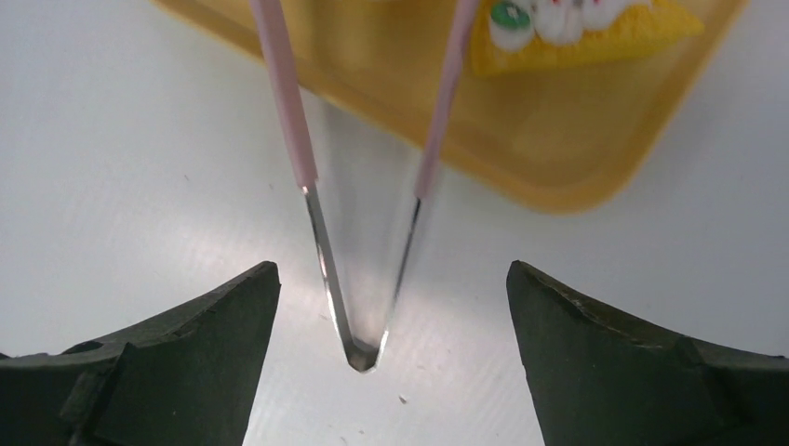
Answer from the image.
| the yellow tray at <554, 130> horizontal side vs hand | right |
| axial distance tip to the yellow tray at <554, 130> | 53 mm |
